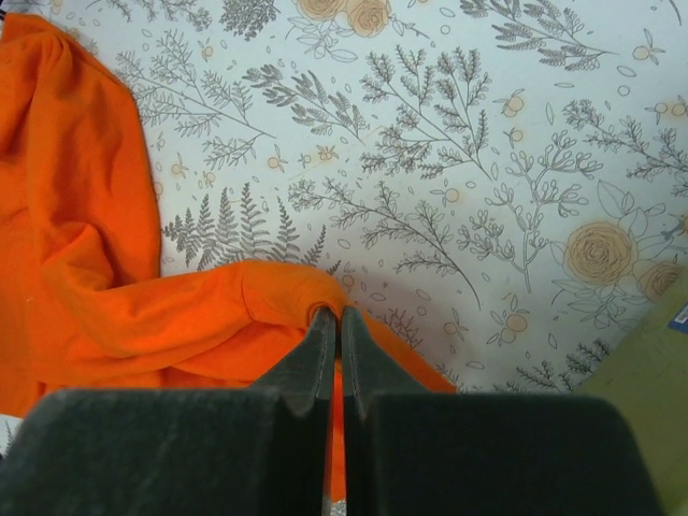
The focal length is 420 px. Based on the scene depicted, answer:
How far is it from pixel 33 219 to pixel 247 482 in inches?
15.22

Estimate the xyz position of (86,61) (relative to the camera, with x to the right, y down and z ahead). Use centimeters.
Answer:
(-21.9, -17.0, 35.4)

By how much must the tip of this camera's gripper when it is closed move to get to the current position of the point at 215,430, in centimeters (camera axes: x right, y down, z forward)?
(-0.8, -0.6, -11.7)

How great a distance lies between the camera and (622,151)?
25.3 centimetres

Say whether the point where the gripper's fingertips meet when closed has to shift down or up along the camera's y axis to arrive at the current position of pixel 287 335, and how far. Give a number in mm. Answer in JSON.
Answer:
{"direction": "down", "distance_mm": 33}

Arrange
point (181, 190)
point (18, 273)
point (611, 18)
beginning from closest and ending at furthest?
point (611, 18) < point (181, 190) < point (18, 273)

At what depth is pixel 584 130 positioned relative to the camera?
10.18 inches

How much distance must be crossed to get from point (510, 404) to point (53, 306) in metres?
0.429

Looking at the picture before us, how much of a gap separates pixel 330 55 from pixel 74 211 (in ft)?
0.788

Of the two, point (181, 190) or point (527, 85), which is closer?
point (527, 85)

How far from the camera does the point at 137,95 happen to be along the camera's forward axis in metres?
0.355

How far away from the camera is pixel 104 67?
361 mm

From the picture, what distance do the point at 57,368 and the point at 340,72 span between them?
0.341m

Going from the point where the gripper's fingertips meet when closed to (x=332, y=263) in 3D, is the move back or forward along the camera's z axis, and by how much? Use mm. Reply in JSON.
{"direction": "forward", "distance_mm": 160}

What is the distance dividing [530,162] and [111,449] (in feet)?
0.933

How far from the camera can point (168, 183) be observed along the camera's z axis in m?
0.349

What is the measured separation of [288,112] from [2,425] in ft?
1.373

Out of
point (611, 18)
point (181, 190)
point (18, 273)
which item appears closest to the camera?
point (611, 18)

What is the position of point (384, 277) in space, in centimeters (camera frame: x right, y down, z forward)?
(2.8, 1.1, 29.9)

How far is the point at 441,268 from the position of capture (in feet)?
0.942

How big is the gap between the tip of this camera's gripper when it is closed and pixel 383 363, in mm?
58

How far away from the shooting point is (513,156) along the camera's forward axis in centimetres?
27.1

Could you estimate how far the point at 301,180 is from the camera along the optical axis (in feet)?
1.031

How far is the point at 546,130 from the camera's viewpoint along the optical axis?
0.869 ft

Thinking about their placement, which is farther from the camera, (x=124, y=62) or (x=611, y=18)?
(x=124, y=62)

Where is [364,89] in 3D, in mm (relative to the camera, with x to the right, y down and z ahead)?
(15, -122, 298)

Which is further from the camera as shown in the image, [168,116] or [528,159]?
[168,116]
